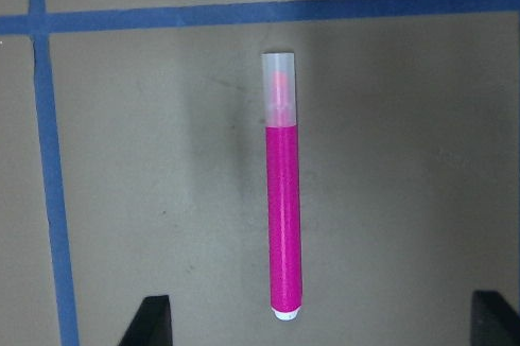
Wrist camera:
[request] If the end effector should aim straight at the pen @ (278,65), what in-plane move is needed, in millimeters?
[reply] Left: 13 mm; up: 79 mm.
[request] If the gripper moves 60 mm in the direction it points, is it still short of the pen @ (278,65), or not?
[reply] Yes.
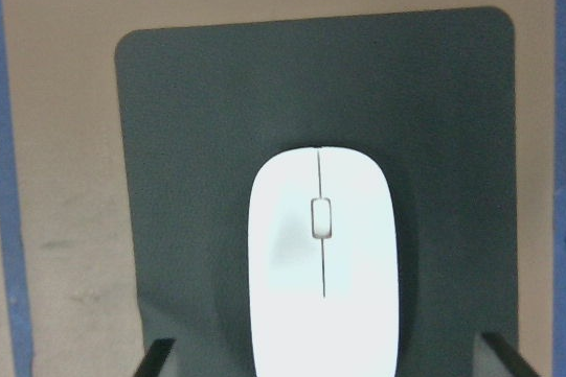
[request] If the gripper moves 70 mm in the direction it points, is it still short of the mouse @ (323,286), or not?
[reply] No.
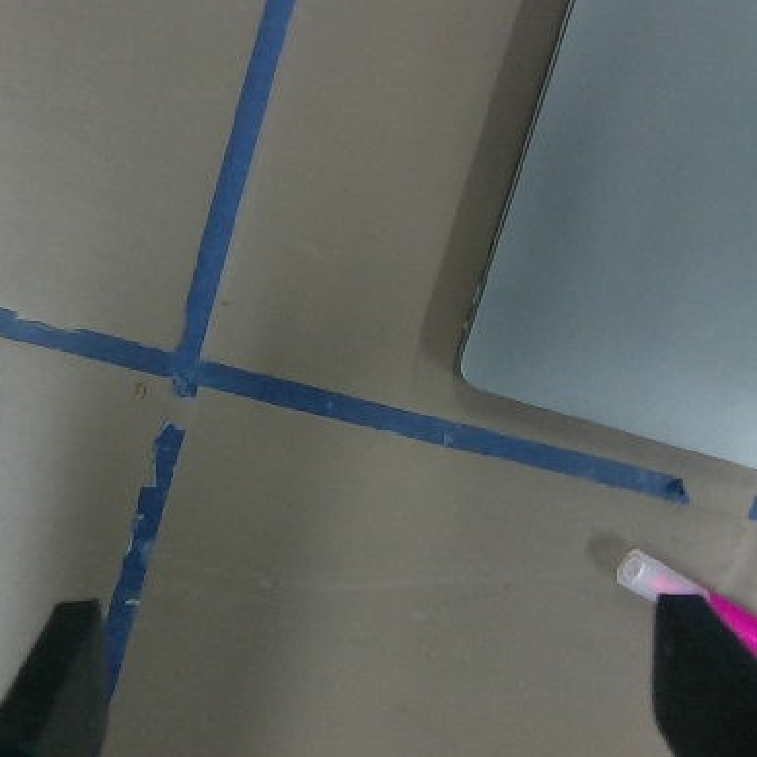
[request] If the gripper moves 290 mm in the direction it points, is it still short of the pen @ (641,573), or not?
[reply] No.
